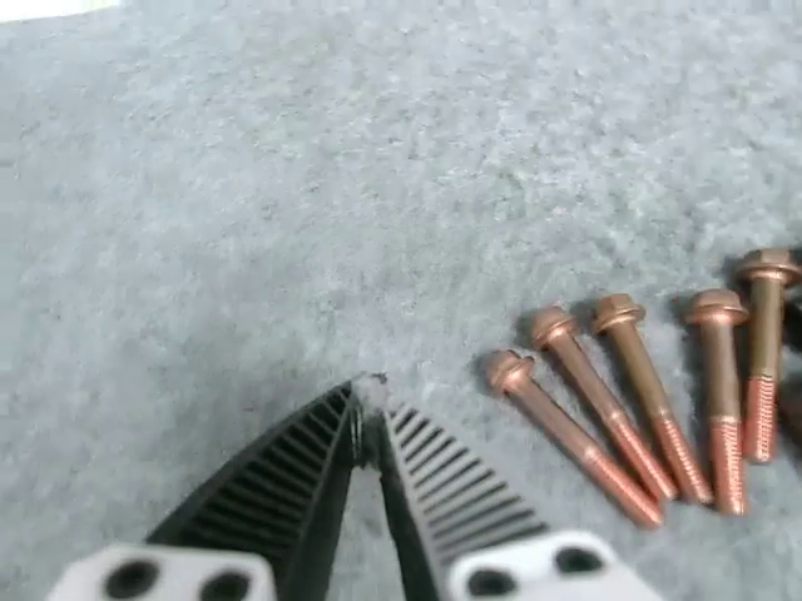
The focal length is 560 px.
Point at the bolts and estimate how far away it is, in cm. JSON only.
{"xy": [650, 400], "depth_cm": 18.9}
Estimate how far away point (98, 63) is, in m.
0.425
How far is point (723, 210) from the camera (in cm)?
22.2
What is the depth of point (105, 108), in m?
0.392
